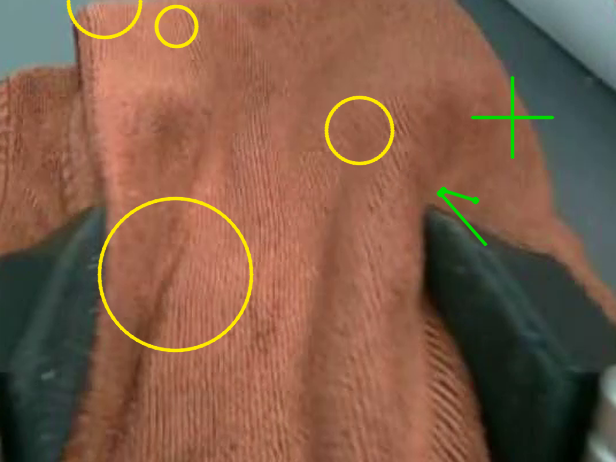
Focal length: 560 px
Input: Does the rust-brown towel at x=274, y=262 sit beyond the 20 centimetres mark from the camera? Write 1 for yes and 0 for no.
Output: 0
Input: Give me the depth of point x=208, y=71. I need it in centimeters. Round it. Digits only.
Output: 17
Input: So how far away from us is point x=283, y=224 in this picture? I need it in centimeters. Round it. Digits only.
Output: 13
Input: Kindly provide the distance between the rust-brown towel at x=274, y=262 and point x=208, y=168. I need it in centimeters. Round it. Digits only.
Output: 3
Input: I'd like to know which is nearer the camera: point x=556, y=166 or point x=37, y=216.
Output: point x=37, y=216
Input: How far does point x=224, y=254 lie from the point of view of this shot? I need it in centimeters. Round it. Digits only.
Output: 13
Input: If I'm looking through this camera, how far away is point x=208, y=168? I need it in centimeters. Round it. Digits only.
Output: 15
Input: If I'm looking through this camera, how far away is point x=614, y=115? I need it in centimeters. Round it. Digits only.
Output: 18
